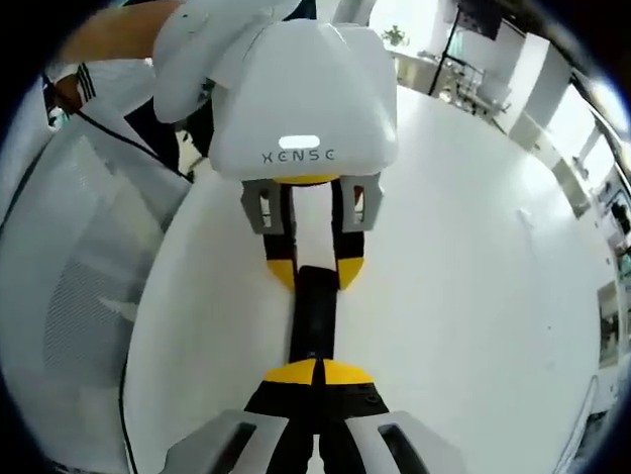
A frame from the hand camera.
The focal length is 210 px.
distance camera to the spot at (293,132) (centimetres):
4.9
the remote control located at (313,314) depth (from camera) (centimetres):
16.9
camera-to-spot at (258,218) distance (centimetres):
14.3
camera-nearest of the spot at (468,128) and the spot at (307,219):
spot at (307,219)
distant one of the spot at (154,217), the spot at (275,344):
spot at (154,217)
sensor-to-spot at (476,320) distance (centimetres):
18.1
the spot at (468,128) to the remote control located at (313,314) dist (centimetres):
61.4
